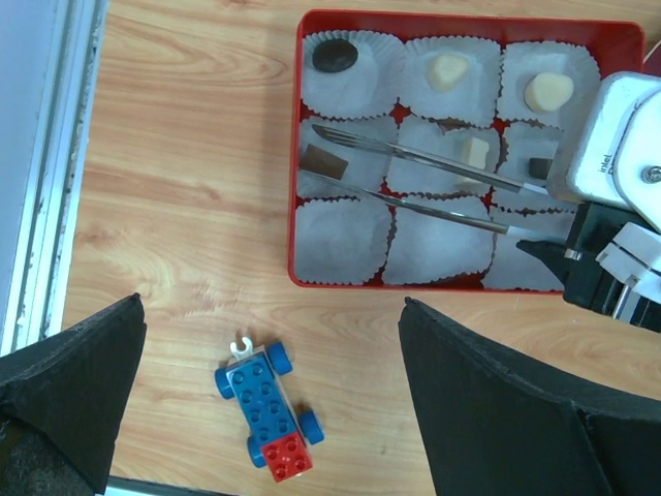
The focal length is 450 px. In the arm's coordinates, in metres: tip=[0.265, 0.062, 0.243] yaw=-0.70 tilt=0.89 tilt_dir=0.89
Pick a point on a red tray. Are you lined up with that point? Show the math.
Red tray: at (612, 40)
Where the gripper would land, going straight down: (277, 273)
Offset right in the image ~ 0.253 m
Offset up in the image ~ 0.183 m
Image right, in the arm's axes = (cos(yaw), sin(yaw)) = (cos(-0.70), sin(-0.70)) = (0.765, -0.644)
Image up, in the arm's axes = (-sin(yaw), cos(yaw)) = (0.644, 0.765)
Move = offset right * image right + offset up * image up = 0.253 * (0.765, -0.644) + 0.183 * (0.644, 0.765) = (0.311, -0.023) m
New position = tip + move = (0.265, 0.062) + (0.311, -0.023) = (0.576, 0.039) m
Distance to move = sqrt(0.311**2 + (-0.023)**2) = 0.312 m
Lined up (within 0.02 m)? 0.312 >= 0.02, so no
